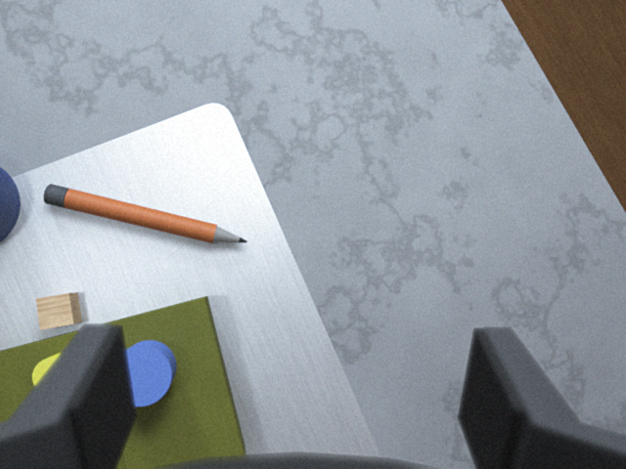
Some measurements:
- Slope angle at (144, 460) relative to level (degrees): 0
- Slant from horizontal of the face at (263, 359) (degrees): 0
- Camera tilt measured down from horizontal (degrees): 80
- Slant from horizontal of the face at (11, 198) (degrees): 89
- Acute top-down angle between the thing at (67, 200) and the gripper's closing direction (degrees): 13
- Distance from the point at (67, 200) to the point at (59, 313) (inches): 2.9
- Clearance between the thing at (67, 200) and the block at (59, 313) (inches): 2.1
